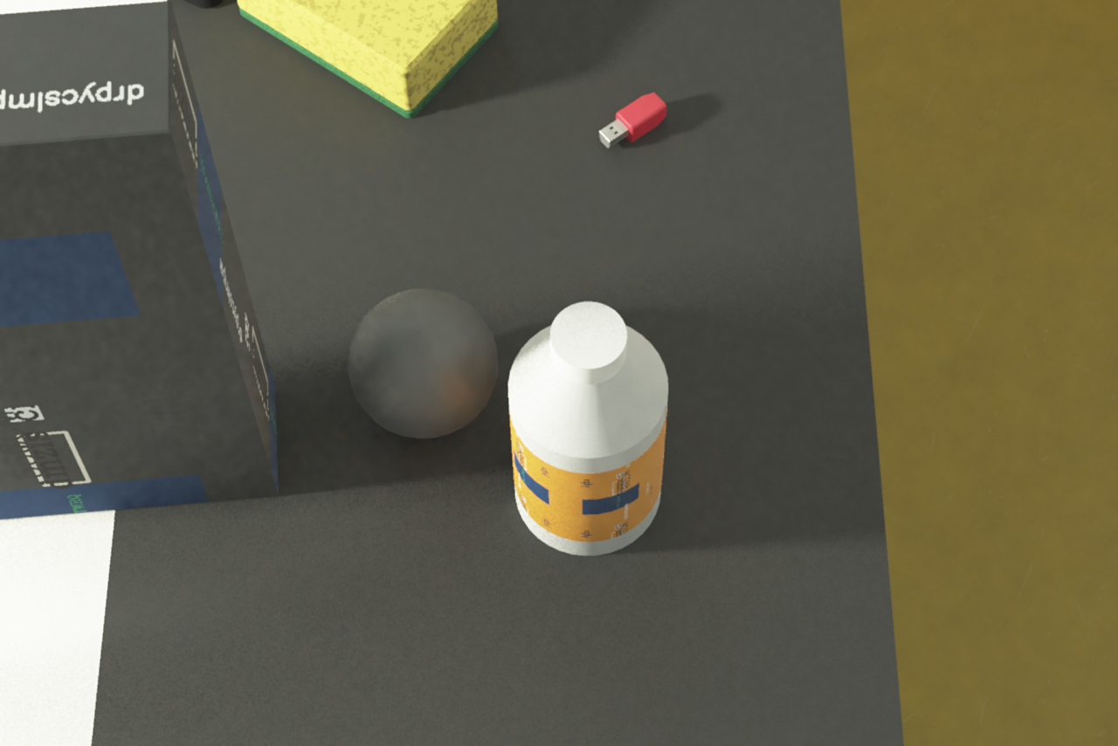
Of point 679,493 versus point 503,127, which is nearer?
point 679,493

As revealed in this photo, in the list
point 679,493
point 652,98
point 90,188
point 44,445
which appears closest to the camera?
point 90,188

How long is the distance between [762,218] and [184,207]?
1.178ft

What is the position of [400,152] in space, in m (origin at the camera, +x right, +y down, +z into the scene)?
(-0.077, -0.108, 1.046)

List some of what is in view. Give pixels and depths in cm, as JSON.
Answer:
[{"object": "ball", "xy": [423, 363], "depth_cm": 91.9}, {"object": "bottle", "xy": [588, 431], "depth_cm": 85.2}]

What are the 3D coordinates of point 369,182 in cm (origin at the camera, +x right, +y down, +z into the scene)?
(-9.2, -9.2, 103.8)

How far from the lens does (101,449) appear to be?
903 millimetres

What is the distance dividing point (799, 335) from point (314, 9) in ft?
0.93

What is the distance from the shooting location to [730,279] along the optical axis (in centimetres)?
101.0

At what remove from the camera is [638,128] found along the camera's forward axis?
1039 mm

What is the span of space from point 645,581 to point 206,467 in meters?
0.20

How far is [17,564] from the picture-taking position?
0.94m

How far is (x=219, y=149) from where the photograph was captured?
1.05m

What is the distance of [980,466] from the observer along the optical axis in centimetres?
183.8

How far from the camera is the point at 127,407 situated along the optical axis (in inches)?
34.37

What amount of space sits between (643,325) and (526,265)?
64 millimetres

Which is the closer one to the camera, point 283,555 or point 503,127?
point 283,555

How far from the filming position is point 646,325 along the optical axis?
999 mm
